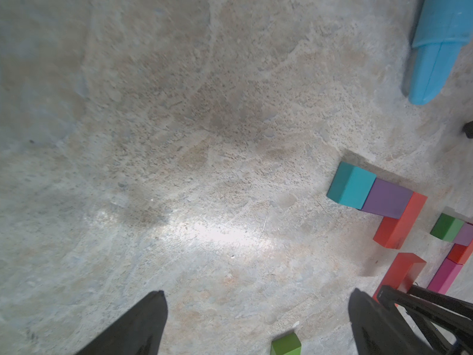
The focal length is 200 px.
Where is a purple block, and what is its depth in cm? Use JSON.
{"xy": [389, 196], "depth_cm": 17.4}
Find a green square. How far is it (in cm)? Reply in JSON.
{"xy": [448, 226], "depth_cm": 24.5}
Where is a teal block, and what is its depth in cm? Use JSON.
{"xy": [353, 180], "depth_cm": 15.2}
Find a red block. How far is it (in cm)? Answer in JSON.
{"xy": [393, 231], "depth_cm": 19.8}
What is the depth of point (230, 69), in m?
0.107
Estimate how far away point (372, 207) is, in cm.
17.1
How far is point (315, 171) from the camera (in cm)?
15.3
